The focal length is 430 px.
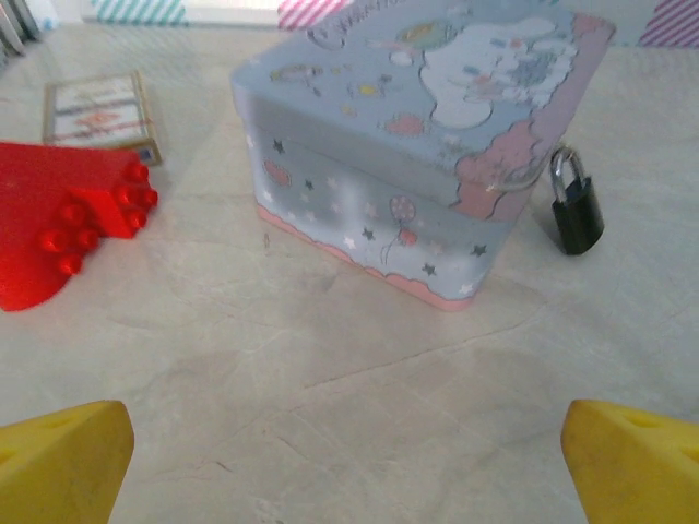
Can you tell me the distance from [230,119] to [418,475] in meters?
0.245

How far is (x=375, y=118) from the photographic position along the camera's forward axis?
15.9 cm

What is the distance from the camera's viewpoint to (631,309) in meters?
0.198

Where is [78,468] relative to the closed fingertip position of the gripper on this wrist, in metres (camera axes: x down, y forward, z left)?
(0.002, -0.016, 0.049)

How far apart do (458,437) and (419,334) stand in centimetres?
4.5

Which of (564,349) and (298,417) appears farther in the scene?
(564,349)

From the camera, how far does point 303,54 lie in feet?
0.619

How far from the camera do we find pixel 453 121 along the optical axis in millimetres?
160

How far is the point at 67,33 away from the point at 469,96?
0.378 metres

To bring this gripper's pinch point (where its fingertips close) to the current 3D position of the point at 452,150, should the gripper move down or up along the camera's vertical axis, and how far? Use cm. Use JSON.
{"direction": "up", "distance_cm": 7.4}

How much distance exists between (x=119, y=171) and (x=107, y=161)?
11 mm

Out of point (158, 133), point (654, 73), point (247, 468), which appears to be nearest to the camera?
point (247, 468)

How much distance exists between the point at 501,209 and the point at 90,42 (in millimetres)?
385

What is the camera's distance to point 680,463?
0.212 ft

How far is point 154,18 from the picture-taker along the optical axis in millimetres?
407

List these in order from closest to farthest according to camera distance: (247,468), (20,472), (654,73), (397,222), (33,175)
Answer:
1. (20,472)
2. (247,468)
3. (397,222)
4. (33,175)
5. (654,73)

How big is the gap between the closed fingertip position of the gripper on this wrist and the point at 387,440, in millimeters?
72

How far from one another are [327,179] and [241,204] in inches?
2.95

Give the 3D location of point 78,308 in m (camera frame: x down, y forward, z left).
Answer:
(0.020, 0.189, 0.118)

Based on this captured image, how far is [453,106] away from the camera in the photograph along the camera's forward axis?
0.166 meters

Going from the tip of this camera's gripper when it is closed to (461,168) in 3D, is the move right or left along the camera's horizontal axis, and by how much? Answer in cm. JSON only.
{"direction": "right", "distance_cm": 3.8}

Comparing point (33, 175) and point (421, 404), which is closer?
point (421, 404)

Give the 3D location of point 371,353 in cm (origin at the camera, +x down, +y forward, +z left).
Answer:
(3.8, 18.0, -1.2)

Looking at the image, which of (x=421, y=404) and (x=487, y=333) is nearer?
(x=421, y=404)

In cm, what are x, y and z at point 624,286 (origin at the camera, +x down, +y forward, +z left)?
(1.1, 20.7, -13.7)

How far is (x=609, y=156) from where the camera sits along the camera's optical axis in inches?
10.90

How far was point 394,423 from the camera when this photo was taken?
0.161 m
